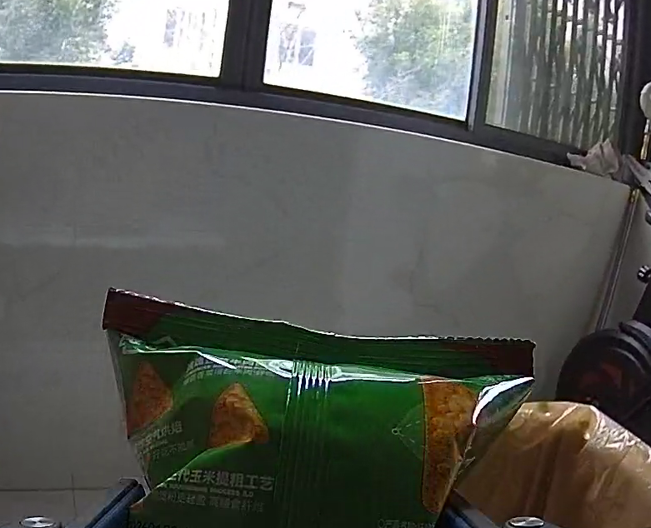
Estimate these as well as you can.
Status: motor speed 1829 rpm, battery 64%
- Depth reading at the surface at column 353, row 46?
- 1.68 m.
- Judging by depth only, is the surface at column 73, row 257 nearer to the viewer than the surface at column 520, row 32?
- Yes.
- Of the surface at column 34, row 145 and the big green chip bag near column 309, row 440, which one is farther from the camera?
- The surface at column 34, row 145.
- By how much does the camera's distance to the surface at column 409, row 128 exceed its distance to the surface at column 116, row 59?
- 0.30 m.
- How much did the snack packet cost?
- I can't tell from the photo.
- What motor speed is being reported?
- 1829 rpm
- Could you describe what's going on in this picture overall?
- A shiny green snack bag with pictures of orange-brown chips stands in front of a pale wall. Dark-framed windows run above the wall, with bright daylight and greenery outside. A crinkly tan item and some black equipment are partly visible on the right.
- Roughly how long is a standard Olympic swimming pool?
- An Olympic swimming pool is 50 metres long.
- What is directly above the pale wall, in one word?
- Windows
